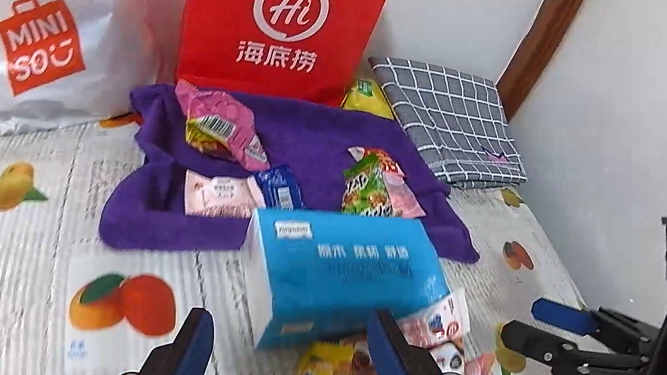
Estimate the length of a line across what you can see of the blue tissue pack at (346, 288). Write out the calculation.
True span ~ 9.2 cm
Opposite edges: (336, 212), (353, 333)
Span in the image = sqrt((353 - 336)**2 + (333 - 212)**2) = 122 px
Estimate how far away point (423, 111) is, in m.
0.48
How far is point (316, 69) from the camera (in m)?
0.39
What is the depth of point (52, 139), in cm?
30.2
